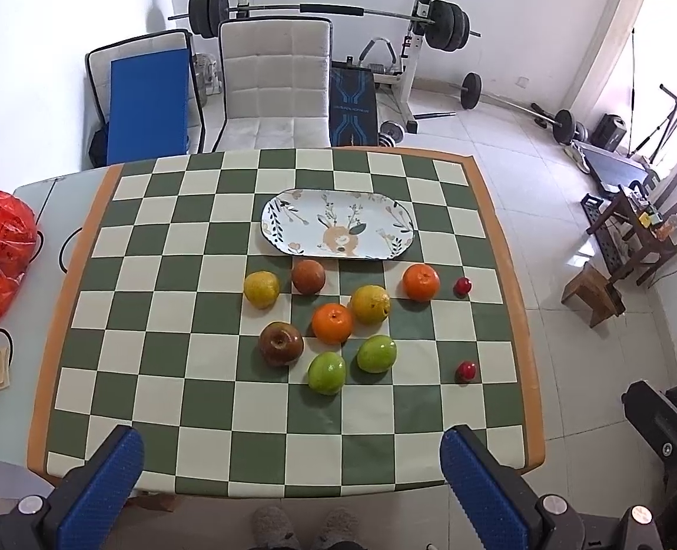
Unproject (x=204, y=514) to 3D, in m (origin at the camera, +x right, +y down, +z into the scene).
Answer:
(-0.411, 0.757, 0.907)

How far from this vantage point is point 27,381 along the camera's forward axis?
1.433 feet

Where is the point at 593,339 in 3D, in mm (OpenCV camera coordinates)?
(1306, 268, 1475)

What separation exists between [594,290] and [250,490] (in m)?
1.68

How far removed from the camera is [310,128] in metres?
1.29

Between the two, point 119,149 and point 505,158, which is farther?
point 505,158

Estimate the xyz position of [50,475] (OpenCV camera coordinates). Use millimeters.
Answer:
(-452, 308, 368)

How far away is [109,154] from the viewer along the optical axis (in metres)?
1.02

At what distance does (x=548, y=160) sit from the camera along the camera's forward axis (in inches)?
86.55

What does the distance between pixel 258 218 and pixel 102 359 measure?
0.38 m

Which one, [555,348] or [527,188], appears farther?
[527,188]

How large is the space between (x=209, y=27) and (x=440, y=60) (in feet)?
5.16

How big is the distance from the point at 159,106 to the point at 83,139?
12.59 inches

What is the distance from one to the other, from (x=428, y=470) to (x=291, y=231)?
0.46m

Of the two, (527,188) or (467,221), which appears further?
(527,188)

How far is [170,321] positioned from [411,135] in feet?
6.25

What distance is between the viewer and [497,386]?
1.789ft

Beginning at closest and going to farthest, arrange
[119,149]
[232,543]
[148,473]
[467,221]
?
1. [148,473]
2. [467,221]
3. [232,543]
4. [119,149]

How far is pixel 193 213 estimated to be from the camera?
0.65 m

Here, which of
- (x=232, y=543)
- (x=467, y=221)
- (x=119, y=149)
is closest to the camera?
(x=467, y=221)

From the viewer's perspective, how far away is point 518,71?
2.20m

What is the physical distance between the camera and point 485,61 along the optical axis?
217.1cm

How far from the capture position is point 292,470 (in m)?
0.44
